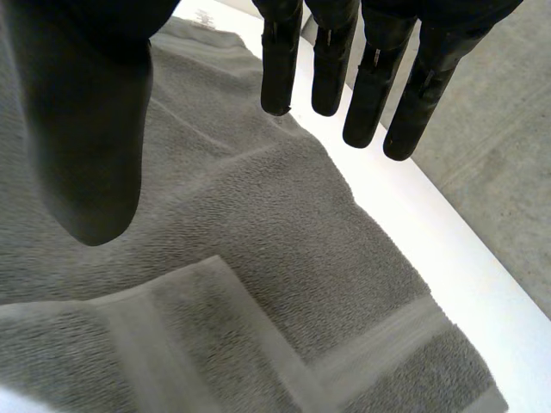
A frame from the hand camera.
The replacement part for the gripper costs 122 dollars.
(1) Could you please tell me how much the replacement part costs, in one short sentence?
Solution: The replacement part costs 122 dollars.
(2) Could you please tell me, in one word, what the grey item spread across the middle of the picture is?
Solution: Towel
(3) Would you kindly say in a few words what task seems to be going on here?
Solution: Folding or handling cloth
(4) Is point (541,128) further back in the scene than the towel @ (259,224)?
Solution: Yes
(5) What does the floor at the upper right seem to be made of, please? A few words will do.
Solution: Concrete or grey stone
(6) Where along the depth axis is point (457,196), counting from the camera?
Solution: 65.1 centimetres
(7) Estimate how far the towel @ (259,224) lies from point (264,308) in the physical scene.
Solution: 8.2 centimetres
